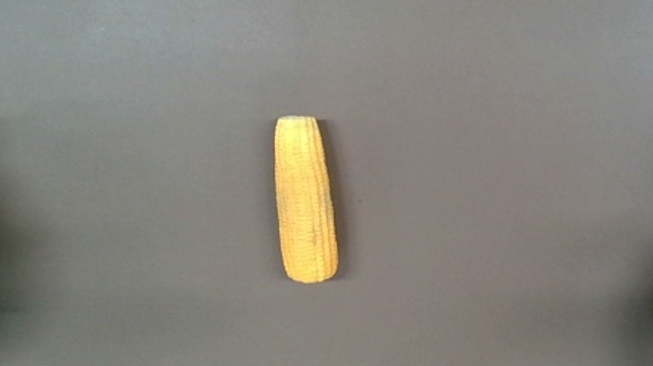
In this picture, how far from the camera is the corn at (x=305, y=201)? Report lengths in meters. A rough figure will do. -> 0.51
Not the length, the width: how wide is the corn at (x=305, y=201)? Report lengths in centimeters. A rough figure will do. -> 5
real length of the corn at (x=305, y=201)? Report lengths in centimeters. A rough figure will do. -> 15
